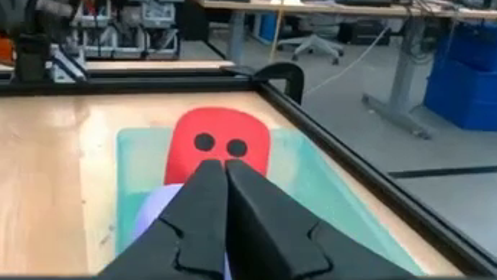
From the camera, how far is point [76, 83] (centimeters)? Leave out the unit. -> 69.4
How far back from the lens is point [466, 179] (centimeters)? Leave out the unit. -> 258.2
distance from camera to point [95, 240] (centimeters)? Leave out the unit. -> 39.7
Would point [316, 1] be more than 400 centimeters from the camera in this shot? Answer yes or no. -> No
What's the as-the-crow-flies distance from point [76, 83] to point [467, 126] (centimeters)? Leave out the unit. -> 300.3
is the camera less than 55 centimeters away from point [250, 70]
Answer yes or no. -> No
